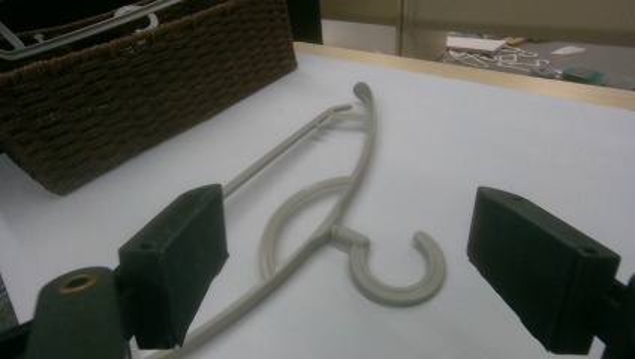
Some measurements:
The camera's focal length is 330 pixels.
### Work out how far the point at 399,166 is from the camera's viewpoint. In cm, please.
30.4

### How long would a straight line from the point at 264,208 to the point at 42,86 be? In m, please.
0.234

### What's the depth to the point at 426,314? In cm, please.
19.4

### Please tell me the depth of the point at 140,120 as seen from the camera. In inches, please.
14.4

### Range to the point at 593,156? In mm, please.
279

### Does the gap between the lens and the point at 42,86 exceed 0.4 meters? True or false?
False.

